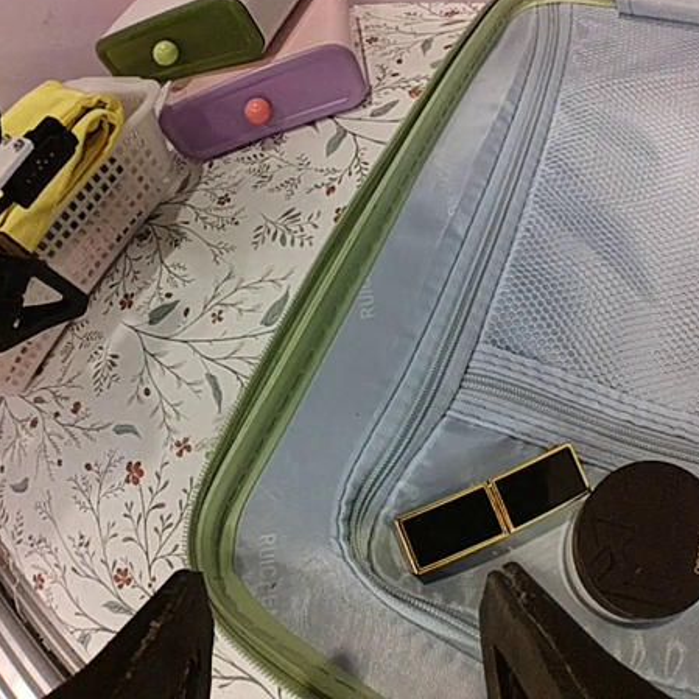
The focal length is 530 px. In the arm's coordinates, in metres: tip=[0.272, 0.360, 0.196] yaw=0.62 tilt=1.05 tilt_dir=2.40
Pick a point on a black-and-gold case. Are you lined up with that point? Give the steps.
Black-and-gold case: pixel (492, 509)
Spot straight below the gripper: (438, 603)
Offset right in the picture ≈ 0.022 m
Offset up in the picture ≈ 0.034 m
Picture right, in the arm's axes = (cos(yaw), sin(yaw)) = (cos(0.62), sin(0.62)) = (0.814, 0.581)
Picture up, in the arm's axes = (-sin(yaw), cos(yaw)) = (-0.581, 0.814)
Move = offset right · picture right + offset up · picture up = 0.022 · (0.814, 0.581) + 0.034 · (-0.581, 0.814) = (-0.002, 0.040) m
Goal = tip + move = (0.272, 0.360) + (-0.002, 0.040) = (0.270, 0.400) m
Length of the move = √((-0.002)² + 0.040²) = 0.040 m
Lined up (within 0.02 m)? 0.040 ≥ 0.02, so no
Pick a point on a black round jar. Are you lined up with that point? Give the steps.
Black round jar: pixel (648, 540)
Spot straight below the gripper: (438, 603)
Offset right in the picture ≈ 0.078 m
Offset up in the picture ≈ 0.012 m
Picture right, in the arm's axes = (cos(yaw), sin(yaw)) = (cos(0.62), sin(0.62)) = (0.814, 0.581)
Picture up, in the arm's axes = (-sin(yaw), cos(yaw)) = (-0.581, 0.814)
Move = offset right · picture right + offset up · picture up = 0.078 · (0.814, 0.581) + 0.012 · (-0.581, 0.814) = (0.057, 0.055) m
Goal = tip + move = (0.272, 0.360) + (0.057, 0.055) = (0.329, 0.415) m
Length of the move = √(0.057² + 0.055²) = 0.079 m
Lined up (within 0.02 m)? 0.079 ≥ 0.02, so no
